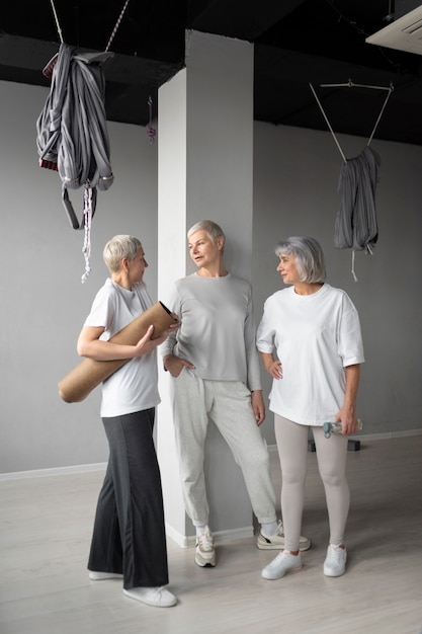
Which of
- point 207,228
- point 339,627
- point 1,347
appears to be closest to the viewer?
point 339,627

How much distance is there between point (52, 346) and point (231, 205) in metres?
1.87

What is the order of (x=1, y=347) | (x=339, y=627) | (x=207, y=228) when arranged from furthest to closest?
(x=1, y=347)
(x=207, y=228)
(x=339, y=627)

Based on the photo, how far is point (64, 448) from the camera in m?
4.45

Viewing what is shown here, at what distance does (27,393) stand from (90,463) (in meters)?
0.68

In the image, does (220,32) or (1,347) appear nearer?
(220,32)

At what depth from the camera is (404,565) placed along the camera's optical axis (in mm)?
2812

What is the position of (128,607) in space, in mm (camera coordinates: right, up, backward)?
(-321, -1122, -2453)

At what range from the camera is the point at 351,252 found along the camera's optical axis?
552 centimetres

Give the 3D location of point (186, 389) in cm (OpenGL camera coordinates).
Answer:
(-11, -34, -297)

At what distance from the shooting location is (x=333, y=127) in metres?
5.27

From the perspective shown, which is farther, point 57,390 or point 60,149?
point 57,390

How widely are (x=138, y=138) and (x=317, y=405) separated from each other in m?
2.77

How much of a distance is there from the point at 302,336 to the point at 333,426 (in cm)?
40

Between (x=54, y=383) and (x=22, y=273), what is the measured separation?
2.58 ft

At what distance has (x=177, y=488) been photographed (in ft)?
10.4

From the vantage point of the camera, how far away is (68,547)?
3.08 m

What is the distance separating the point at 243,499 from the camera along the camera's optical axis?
3238mm

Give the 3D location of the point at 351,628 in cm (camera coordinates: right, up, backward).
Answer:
(50, -112, -227)

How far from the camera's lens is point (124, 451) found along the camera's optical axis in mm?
2443

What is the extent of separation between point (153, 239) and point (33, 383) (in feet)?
4.47

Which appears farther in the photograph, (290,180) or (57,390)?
(290,180)

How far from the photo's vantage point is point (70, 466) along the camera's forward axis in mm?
4461
